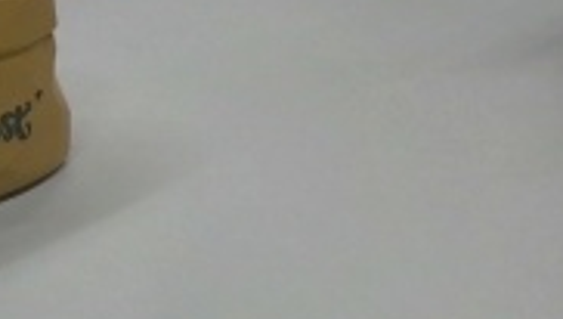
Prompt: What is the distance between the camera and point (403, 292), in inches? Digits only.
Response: 8.8

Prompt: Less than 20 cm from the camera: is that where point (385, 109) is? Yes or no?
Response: No.

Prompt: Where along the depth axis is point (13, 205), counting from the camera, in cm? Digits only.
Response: 24.4

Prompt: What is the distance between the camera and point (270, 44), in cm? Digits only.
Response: 40.3

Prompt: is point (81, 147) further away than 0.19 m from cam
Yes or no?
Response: Yes.

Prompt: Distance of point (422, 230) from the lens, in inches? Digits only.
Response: 10.0

